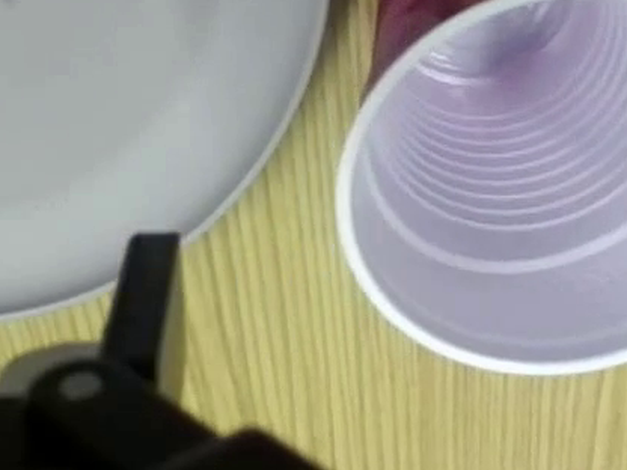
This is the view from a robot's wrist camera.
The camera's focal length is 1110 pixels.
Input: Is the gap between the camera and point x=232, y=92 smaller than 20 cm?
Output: No
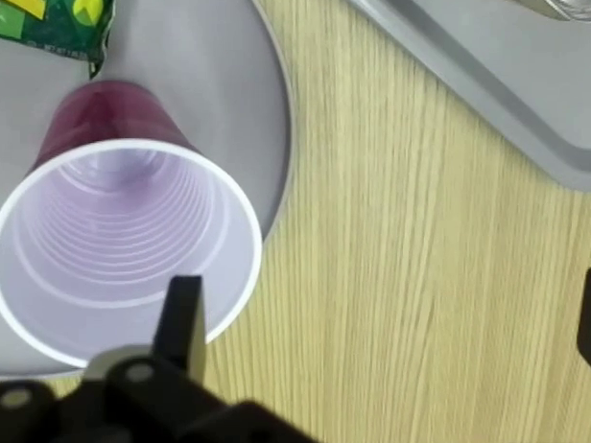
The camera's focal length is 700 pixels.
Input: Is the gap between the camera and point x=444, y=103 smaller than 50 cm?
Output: Yes
